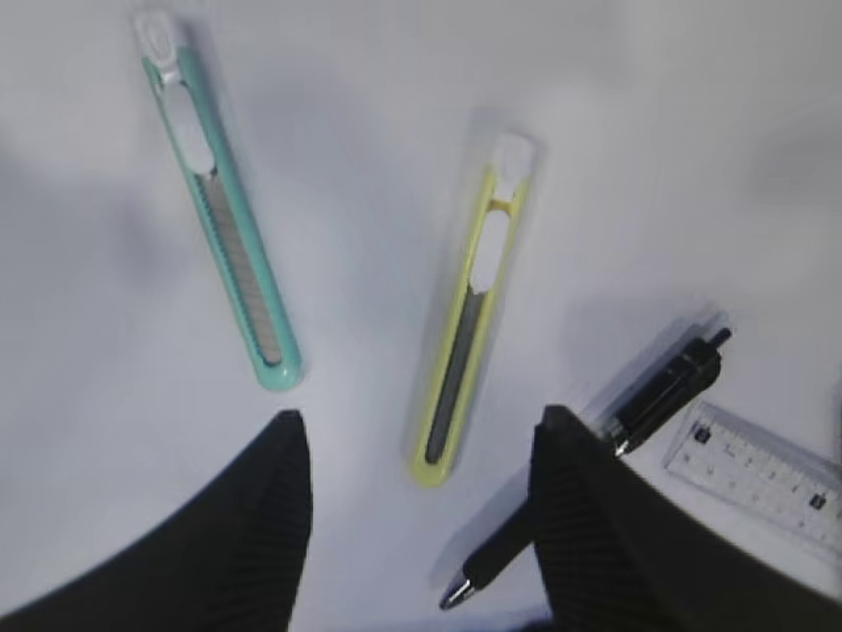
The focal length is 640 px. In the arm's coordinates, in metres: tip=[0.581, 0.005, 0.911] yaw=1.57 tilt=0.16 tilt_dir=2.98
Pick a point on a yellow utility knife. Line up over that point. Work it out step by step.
Yellow utility knife: pixel (469, 311)
Spot straight below the gripper: (403, 276)
Offset right in the image ≈ 0.023 m
Offset up in the image ≈ -0.010 m
Image right, in the arm's axes = (cos(yaw), sin(yaw)) = (cos(1.57), sin(1.57)) = (0.001, 1.000)
Image up, in the arm's axes = (-sin(yaw), cos(yaw)) = (-1.000, 0.001)
Move = offset right * image right + offset up * image up = 0.023 * (0.001, 1.000) + (-0.010) * (-1.000, 0.001) = (0.010, 0.023) m
Target = tip + move = (0.581, 0.005) + (0.010, 0.023) = (0.591, 0.028) m
Distance to move = sqrt(0.010^2 + 0.023^2) = 0.025 m
Lined up to begin with (within 0.02 m)? 0.025 >= 0.02, so no
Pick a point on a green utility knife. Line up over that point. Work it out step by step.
Green utility knife: pixel (217, 199)
Spot straight below the gripper: (403, 276)
Offset right in the image ≈ -0.062 m
Offset up in the image ≈ 0.028 m
Image right, in the arm's axes = (cos(yaw), sin(yaw)) = (cos(1.57), sin(1.57)) = (0.001, 1.000)
Image up, in the arm's axes = (-sin(yaw), cos(yaw)) = (-1.000, 0.001)
Move = offset right * image right + offset up * image up = -0.062 * (0.001, 1.000) + 0.028 * (-1.000, 0.001) = (-0.028, -0.062) m
Target = tip + move = (0.581, 0.005) + (-0.028, -0.062) = (0.553, -0.057) m
Distance to move = sqrt((-0.028)^2 + (-0.062)^2) = 0.068 m
Lined up to begin with (within 0.02 m)? 0.068 >= 0.02, so no
